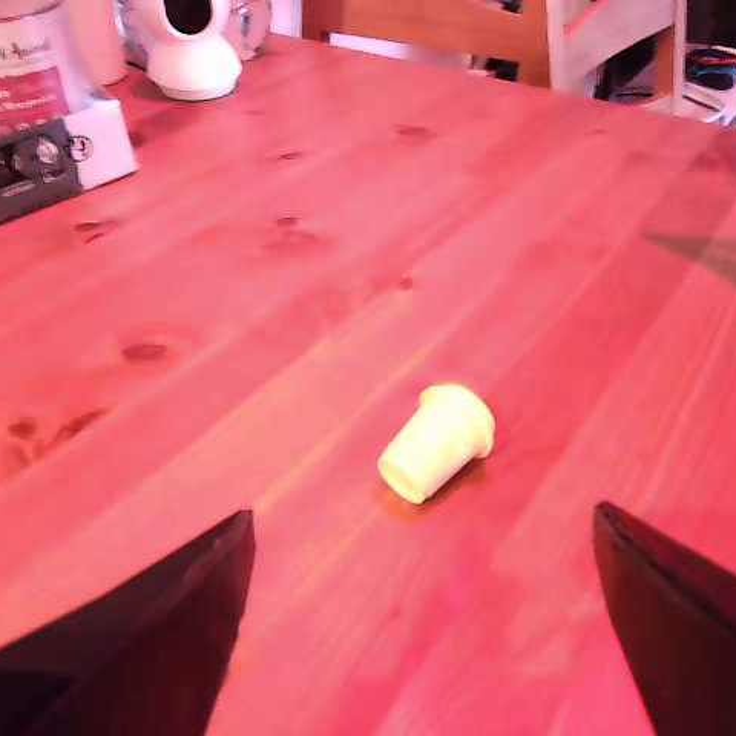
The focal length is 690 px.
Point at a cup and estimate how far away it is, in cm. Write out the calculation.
Pixel: (451, 428)
Edge pixels: (383, 476), (483, 402)
Size in the image = √((483 − 383)² + (476 − 402)²) = 124 px
True size ≈ 5.1 cm
Depth = focal length × true size ÷ size in the image = 690 × 5.1 ÷ 124 = 28.4 cm
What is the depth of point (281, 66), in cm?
70.7
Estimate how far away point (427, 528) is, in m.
0.271
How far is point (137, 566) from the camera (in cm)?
25.9
